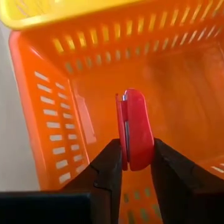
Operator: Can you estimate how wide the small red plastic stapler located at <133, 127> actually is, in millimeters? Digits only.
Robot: 15
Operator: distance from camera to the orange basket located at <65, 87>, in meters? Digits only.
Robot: 0.141
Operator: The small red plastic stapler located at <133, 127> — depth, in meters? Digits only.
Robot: 0.094
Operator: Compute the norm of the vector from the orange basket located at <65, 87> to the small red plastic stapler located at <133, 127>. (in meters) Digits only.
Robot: 0.069
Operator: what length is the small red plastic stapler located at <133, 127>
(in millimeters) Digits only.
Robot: 38
